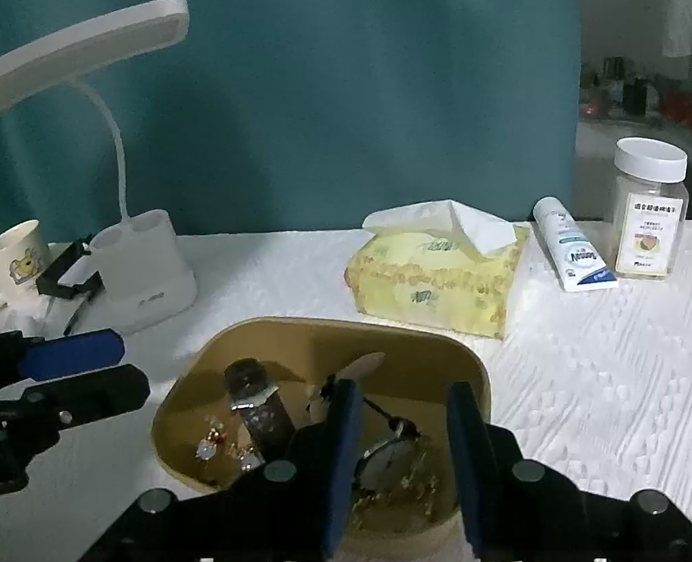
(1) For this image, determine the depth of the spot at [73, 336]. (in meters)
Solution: Approximately 0.176 m.
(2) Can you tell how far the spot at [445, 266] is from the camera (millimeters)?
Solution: I'd estimate 276 mm.
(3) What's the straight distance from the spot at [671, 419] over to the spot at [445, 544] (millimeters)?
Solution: Close to 159 mm.
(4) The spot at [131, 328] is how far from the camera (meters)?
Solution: Its depth is about 0.358 m.
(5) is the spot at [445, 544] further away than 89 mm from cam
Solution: yes
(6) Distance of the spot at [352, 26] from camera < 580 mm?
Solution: yes
